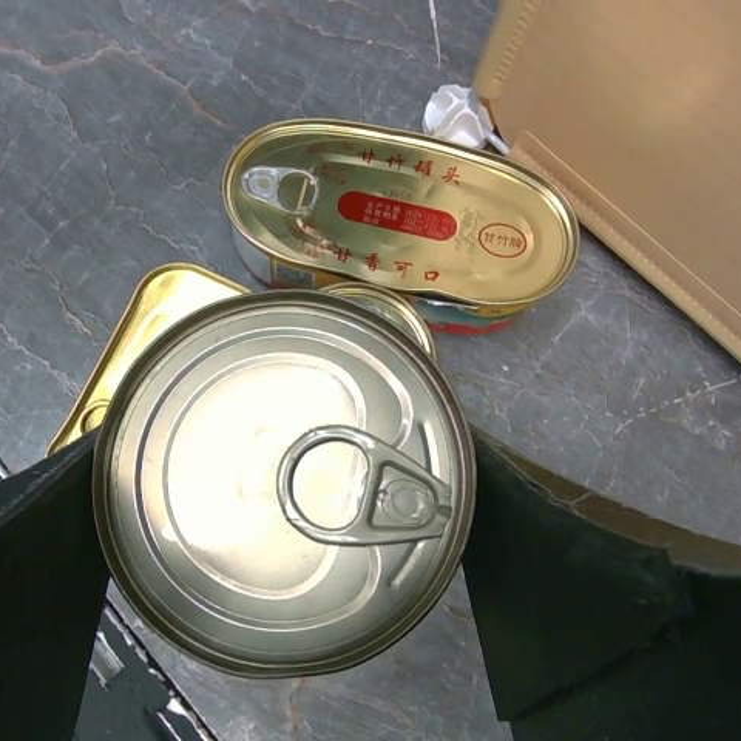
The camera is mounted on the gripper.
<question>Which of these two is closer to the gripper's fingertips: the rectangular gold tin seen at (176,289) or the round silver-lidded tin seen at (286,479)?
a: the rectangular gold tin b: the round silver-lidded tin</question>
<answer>b</answer>
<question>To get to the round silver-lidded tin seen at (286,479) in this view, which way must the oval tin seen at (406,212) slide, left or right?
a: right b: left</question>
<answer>b</answer>
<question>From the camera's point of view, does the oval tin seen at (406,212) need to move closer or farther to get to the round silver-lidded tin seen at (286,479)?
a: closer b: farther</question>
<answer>a</answer>
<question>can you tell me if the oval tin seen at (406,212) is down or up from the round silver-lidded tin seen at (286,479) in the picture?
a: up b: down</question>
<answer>a</answer>
